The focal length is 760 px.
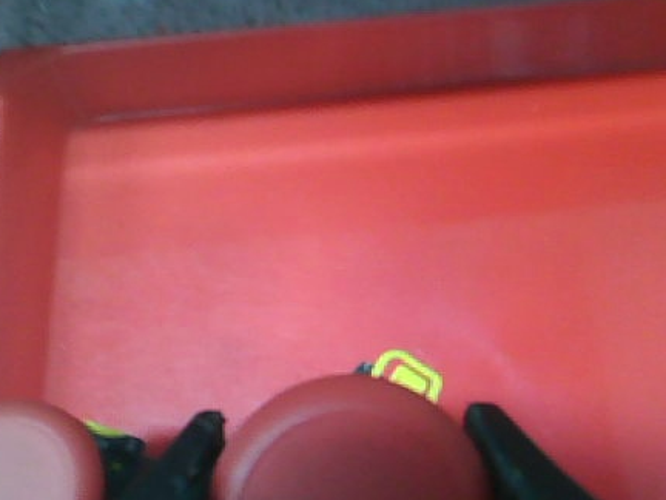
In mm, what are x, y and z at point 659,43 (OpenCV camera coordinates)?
(112, -71, 263)

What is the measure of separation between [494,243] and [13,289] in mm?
154

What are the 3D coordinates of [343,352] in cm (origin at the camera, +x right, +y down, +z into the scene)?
(0.3, 3.3, 24.0)

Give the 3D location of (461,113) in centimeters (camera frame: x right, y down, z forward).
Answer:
(4.7, -4.9, 27.5)

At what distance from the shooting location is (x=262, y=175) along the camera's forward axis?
0.882 feet

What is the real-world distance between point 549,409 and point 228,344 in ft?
0.333

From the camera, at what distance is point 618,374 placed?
233 millimetres

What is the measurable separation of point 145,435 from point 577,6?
191mm

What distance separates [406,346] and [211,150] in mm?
100

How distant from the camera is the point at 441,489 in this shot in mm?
90

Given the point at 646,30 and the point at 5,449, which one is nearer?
the point at 5,449

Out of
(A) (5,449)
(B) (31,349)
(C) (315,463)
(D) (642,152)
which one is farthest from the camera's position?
(D) (642,152)

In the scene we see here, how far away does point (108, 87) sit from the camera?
26.4 cm

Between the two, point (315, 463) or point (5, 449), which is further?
point (5, 449)

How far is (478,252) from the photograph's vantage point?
0.253 meters

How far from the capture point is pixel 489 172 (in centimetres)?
26.5

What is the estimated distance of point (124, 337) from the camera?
0.246 m

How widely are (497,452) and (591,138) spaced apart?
198 millimetres

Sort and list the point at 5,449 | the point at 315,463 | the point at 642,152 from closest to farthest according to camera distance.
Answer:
the point at 315,463 < the point at 5,449 < the point at 642,152

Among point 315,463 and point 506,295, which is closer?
point 315,463

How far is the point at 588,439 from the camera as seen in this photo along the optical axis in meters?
0.225

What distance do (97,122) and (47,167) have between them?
0.025 m

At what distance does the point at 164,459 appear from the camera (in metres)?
0.096
